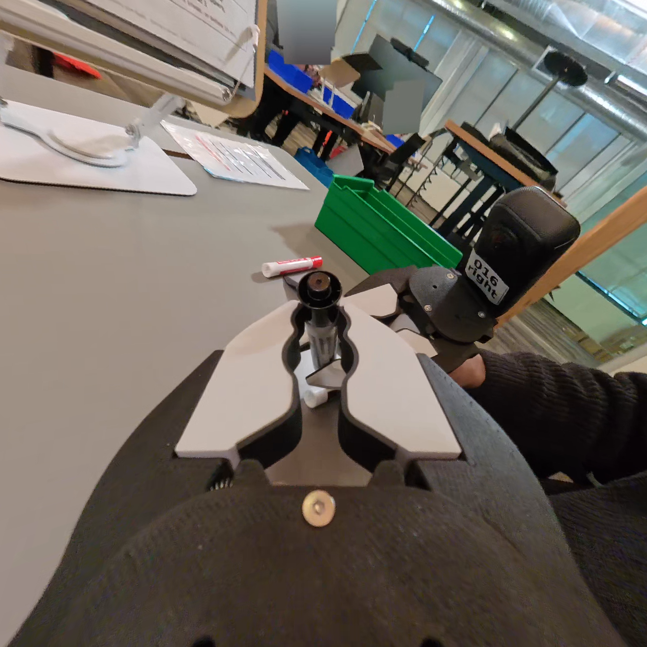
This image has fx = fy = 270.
The spot at pixel 603,119 has a depth from the camera of 438 cm.
The estimated depth of the spot at pixel 23,386 from the camera is 17 cm.
Along the depth axis, the spot at pixel 550,405 lies beyond the spot at pixel 309,471 by 7 cm.
Of the spot at pixel 644,281 and the spot at pixel 289,78, nearest the camera position is the spot at pixel 289,78.
